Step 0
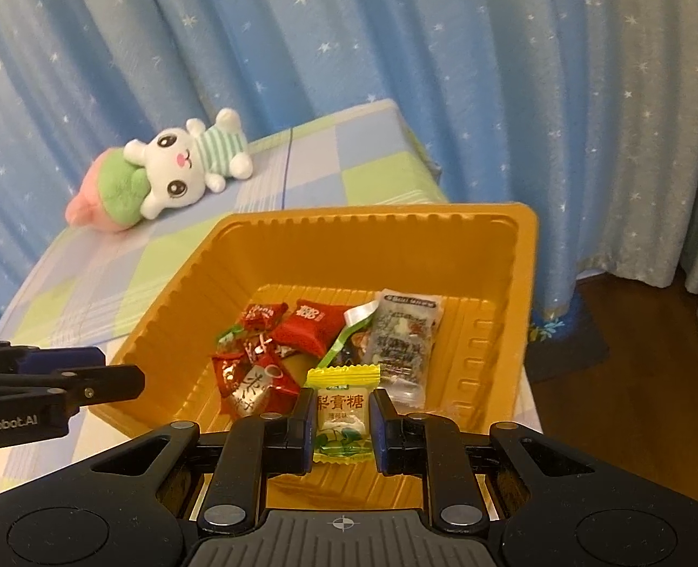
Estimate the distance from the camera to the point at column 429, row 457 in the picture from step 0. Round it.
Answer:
Around 8 cm.
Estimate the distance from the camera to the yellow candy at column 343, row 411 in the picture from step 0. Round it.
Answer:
Around 13 cm.
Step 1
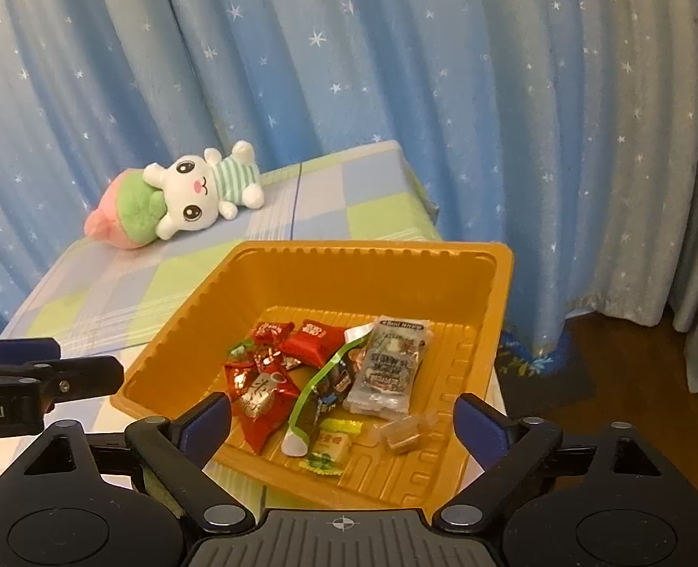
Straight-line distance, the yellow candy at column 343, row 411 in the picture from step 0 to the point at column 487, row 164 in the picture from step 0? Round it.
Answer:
Around 85 cm.
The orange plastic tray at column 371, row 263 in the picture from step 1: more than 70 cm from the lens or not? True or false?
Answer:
False.
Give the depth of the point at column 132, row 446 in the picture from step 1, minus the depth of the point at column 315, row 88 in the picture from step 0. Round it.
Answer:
-61 cm.
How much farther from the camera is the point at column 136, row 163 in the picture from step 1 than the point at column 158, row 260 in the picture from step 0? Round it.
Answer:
33 cm.
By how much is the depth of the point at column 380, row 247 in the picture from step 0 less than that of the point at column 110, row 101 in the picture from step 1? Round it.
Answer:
42 cm.
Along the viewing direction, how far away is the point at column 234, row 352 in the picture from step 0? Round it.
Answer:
Around 30 cm.
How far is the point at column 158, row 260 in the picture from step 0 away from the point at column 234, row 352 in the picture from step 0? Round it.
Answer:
Around 26 cm.
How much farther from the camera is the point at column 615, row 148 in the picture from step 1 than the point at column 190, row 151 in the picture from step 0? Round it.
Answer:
30 cm.
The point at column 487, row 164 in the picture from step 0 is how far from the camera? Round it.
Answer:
Around 86 cm.
